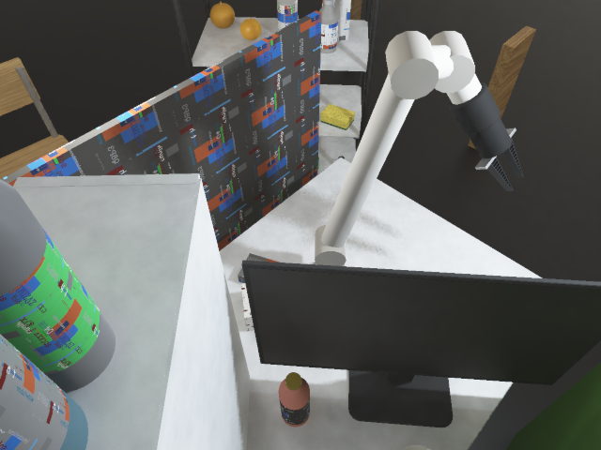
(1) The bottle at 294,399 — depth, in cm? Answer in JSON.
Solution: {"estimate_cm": 88.4}
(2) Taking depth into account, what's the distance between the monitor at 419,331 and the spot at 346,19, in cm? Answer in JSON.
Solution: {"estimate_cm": 107.6}
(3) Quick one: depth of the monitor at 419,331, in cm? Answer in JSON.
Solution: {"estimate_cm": 83.4}
